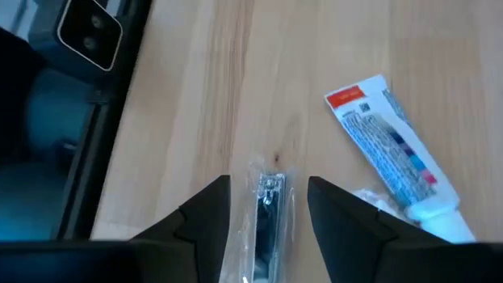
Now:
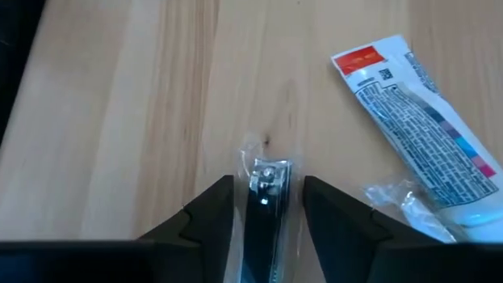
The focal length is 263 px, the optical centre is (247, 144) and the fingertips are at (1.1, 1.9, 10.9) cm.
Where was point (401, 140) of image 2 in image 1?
[372, 157]
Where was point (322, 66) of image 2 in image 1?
[319, 102]
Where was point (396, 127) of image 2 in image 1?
[367, 147]
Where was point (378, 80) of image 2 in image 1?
[358, 112]
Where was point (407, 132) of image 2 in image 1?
[374, 151]
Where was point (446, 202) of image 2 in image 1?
[404, 203]
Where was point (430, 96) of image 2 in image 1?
[398, 123]
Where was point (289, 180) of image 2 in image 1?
[284, 187]
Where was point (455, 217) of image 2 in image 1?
[409, 213]
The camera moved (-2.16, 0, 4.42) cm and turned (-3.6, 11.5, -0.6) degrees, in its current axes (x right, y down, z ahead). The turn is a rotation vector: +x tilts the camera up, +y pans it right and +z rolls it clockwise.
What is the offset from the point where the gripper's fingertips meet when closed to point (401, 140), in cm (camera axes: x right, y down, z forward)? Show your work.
Same point in image 1: (372, 157)
Lens distortion: small
Corrected for the turn = (372, 157) rotated by (3.6, -11.5, 0.6) degrees = (312, 141)
Parallax in x = 312 - 401 = -89 px
Pixels from centre = 312 - 247 = 65 px
Depth = (focal length * move right - pixels from centre * move ahead) / parallax = (263 * (-2.16) - 65 * 4.42) / (-89) = (-568.08 - 287.3) / (-89) = -855.38 / (-89) = 9.6 cm
Right of the camera = (x - centre x) * depth / focal length = (401 - 247) * 9.6 / 263 = 5.6 cm
Down from the camera = (y - centre y) * depth / focal length = (140 - 144) * 9.6 / 263 = -0.1 cm
From the fingertips = (right, down, depth) - fingertips = (5.6, -0.1, 9.6) - (1.1, 1.9, 10.9) = (4.5, -2.0, -1.3) cm
Between the fingers? no
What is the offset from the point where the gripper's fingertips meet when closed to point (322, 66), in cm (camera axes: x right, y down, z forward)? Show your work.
Same point in image 1: (319, 102)
Lens distortion: small
Corrected for the turn = (319, 102) rotated by (3.6, -11.5, 0.6) degrees = (266, 87)
Parallax in x = 266 - 322 = -56 px
Pixels from centre = 266 - 247 = 19 px
Depth = (focal length * move right - pixels from centre * move ahead) / parallax = (263 * (-2.16) - 19 * 4.42) / (-56) = (-568.08 - 83.98) / (-56) = -652.06 / (-56) = 11.6 cm
Right of the camera = (x - centre x) * depth / focal length = (322 - 247) * 11.6 / 263 = 3.3 cm
Down from the camera = (y - centre y) * depth / focal length = (66 - 144) * 11.6 / 263 = -3.4 cm
From the fingertips = (right, down, depth) - fingertips = (3.3, -3.4, 11.6) - (1.1, 1.9, 10.9) = (2.2, -5.3, 0.7) cm
Between the fingers? no
